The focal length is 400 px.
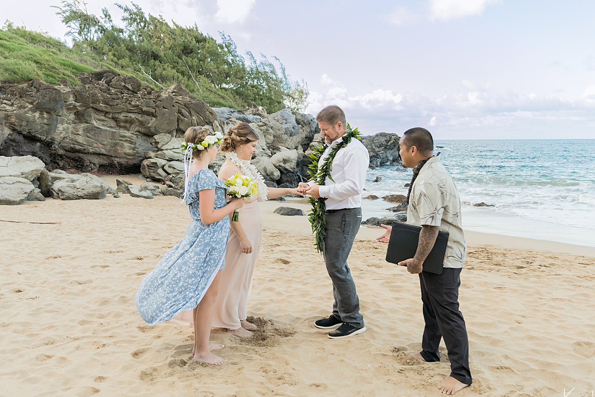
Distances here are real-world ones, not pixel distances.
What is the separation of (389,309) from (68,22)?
4439 cm

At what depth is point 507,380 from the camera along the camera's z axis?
339 centimetres

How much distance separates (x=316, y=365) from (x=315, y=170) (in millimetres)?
2012

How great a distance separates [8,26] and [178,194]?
28.5 meters

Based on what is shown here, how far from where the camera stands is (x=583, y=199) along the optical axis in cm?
1856

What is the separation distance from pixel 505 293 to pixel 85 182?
13.7 metres

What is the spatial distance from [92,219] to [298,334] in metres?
8.45

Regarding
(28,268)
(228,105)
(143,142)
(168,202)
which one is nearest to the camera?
(28,268)

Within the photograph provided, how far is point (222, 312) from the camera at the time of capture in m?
4.16

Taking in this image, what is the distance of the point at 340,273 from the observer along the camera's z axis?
413 cm

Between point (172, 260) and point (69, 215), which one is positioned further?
point (69, 215)

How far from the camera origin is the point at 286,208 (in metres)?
14.0

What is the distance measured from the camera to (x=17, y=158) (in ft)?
45.8

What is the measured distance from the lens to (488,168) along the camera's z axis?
3820cm

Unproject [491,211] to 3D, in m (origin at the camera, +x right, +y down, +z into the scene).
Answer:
(7.77, 0.52, 16.00)

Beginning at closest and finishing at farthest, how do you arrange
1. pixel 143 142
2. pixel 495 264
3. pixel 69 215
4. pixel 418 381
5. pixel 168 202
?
pixel 418 381 → pixel 495 264 → pixel 69 215 → pixel 168 202 → pixel 143 142

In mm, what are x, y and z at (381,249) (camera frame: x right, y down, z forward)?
(1867, 1141, 8966)

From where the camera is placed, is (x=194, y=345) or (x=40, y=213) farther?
(x=40, y=213)

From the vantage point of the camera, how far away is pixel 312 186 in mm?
4036

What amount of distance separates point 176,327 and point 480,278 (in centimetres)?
490

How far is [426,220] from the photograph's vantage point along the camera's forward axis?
9.95 ft

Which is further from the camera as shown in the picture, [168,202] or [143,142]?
[143,142]

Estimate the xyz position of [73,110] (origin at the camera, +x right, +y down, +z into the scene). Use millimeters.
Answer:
(-10229, -4022, 18528)
